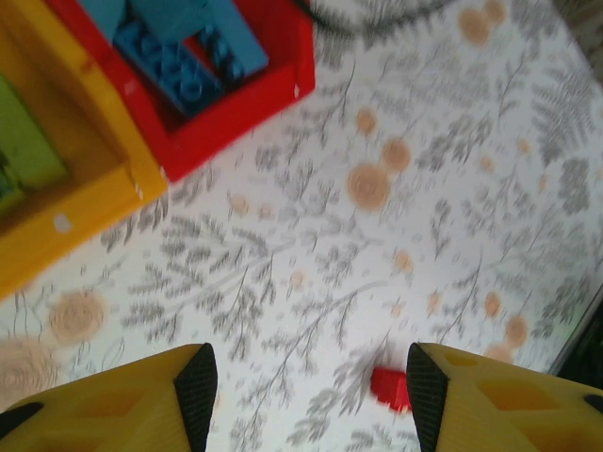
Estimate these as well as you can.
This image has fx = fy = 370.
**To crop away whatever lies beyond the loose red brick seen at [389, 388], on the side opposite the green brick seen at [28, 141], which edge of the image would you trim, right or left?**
right

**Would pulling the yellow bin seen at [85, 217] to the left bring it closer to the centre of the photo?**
no

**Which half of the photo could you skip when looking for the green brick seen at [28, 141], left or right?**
right

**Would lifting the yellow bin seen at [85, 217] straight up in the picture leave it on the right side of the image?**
no

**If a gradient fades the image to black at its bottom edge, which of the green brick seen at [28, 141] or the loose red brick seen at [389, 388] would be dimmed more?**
the loose red brick

